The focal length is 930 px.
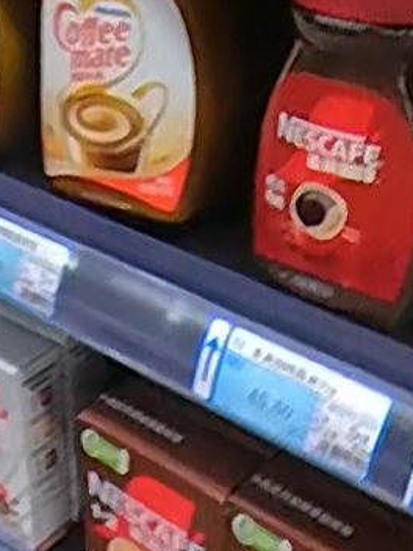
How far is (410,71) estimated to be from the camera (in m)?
0.32

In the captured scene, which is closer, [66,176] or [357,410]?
[357,410]

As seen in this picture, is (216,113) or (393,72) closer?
(393,72)

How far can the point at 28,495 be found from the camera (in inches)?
22.92

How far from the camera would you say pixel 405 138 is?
327 millimetres

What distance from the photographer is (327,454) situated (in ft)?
1.18

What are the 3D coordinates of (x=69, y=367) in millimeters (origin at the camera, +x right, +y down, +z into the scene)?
(-83, 55, 556)

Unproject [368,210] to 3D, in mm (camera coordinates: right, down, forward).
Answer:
(59, -24, 344)

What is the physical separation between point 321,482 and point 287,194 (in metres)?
0.16

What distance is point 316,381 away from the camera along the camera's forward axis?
36.1 cm

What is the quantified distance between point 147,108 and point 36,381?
212mm

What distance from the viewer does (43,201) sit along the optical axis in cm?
44.6

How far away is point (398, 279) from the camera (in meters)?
0.35

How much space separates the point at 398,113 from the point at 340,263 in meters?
0.06

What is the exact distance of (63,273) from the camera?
426mm

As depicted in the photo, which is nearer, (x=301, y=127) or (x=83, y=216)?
(x=301, y=127)

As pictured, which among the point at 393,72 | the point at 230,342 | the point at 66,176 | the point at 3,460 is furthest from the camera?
the point at 3,460

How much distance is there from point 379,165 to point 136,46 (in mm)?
113

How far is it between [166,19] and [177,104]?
3.5 cm

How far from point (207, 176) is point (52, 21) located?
9.4 cm

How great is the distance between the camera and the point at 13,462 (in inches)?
22.22

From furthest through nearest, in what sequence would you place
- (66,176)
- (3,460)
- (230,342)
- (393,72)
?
(3,460)
(66,176)
(230,342)
(393,72)

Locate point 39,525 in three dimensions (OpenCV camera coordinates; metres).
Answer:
(-0.109, 0.163, 0.599)
